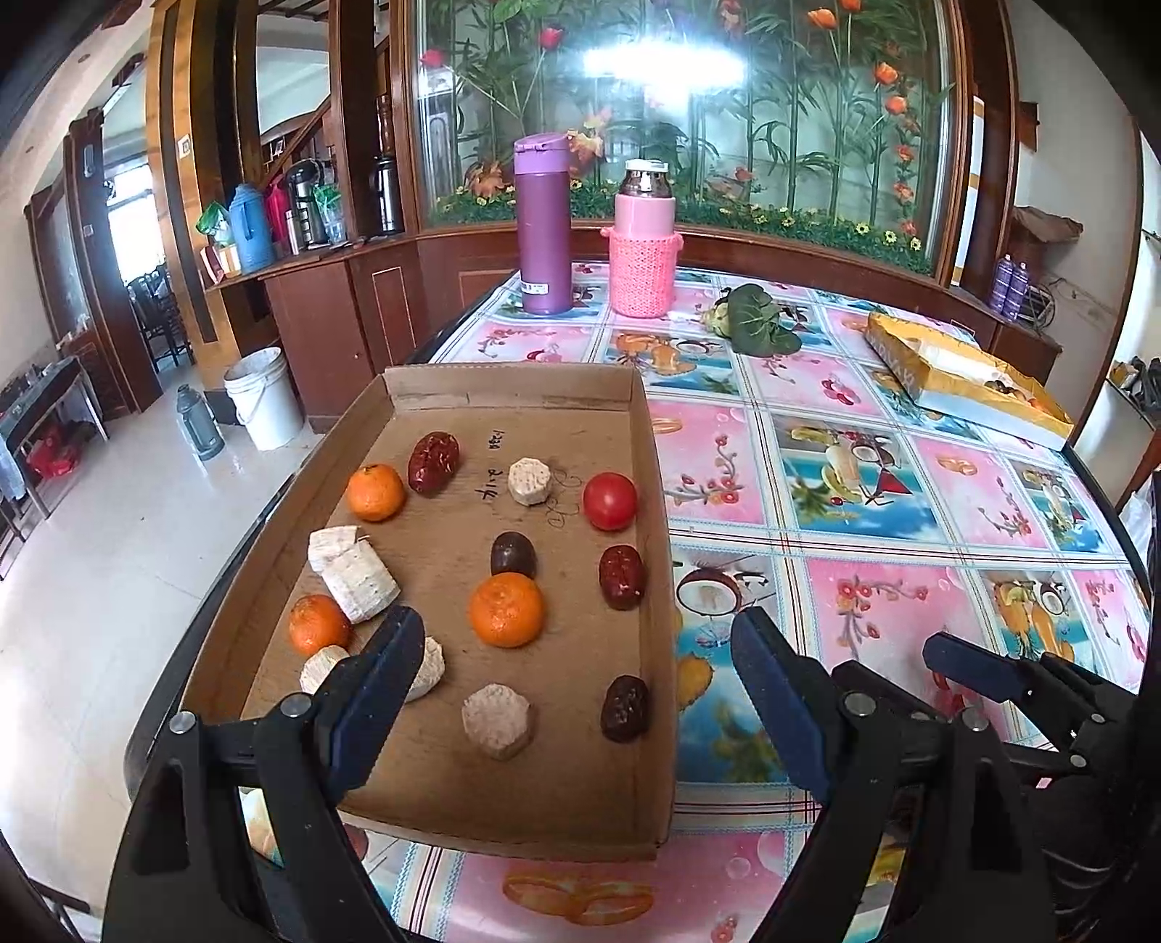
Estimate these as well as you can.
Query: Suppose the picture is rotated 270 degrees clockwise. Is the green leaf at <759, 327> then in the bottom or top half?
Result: top
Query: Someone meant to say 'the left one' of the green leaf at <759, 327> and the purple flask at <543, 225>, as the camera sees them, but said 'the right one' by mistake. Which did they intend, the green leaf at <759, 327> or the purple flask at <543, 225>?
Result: the purple flask
